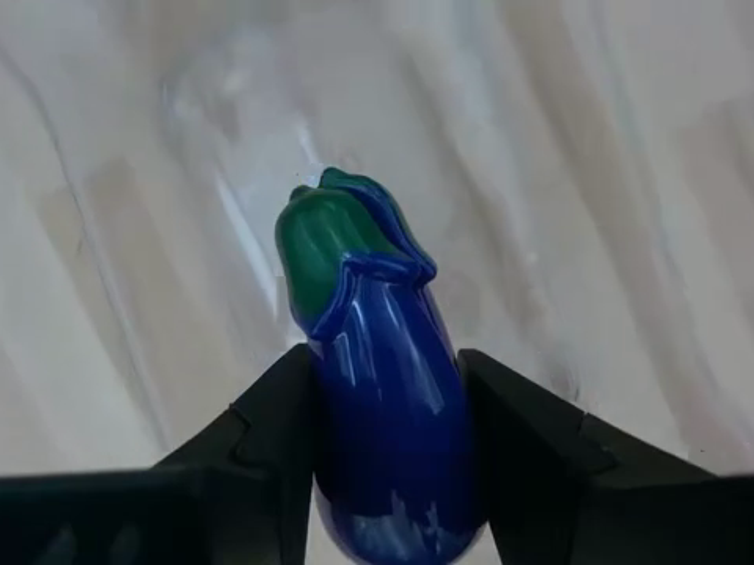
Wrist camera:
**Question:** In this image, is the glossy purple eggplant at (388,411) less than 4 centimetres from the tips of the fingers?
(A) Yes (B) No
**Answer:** A

